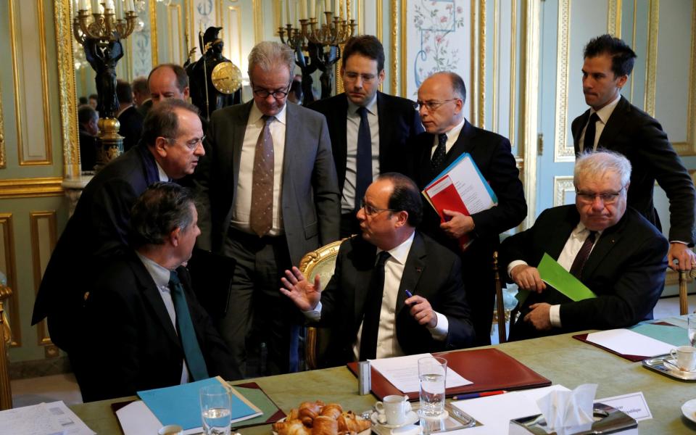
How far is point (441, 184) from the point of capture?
9.61 ft

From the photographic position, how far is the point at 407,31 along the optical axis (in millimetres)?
4930

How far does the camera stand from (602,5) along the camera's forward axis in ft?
18.2

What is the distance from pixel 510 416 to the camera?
1.71 meters

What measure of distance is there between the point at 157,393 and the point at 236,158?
136 cm

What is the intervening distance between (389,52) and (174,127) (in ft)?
8.66

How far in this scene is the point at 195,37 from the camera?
4.44 m

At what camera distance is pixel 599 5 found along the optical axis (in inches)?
217

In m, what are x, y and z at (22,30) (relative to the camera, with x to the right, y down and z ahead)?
(-1.88, -1.08, 4.10)

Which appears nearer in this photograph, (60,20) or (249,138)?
(249,138)

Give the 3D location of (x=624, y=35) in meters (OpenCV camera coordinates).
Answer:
(2.18, -1.43, 5.59)

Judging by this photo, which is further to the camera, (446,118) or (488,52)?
(488,52)

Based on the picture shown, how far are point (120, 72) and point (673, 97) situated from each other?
428 cm

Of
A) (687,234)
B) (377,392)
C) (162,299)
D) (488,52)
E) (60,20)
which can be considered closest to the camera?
(377,392)

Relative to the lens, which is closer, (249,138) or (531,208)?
(249,138)

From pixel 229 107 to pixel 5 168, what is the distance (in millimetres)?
1813

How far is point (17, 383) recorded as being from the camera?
4.20 meters

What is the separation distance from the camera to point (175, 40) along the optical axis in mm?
4398

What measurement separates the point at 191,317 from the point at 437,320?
80 cm

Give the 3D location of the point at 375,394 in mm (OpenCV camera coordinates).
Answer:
(70, 459, 1839)

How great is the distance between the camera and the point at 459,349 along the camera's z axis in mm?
2221

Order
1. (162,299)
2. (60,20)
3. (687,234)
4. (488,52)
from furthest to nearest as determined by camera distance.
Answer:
(488,52), (60,20), (687,234), (162,299)

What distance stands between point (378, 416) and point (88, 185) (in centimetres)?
141
